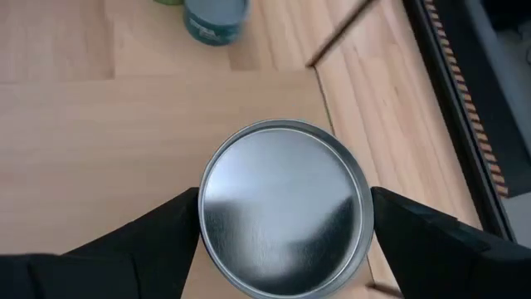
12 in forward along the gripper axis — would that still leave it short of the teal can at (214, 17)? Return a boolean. false
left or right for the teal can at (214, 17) left
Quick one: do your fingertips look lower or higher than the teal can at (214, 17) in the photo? lower
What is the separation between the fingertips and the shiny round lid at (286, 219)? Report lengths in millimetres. 12 mm
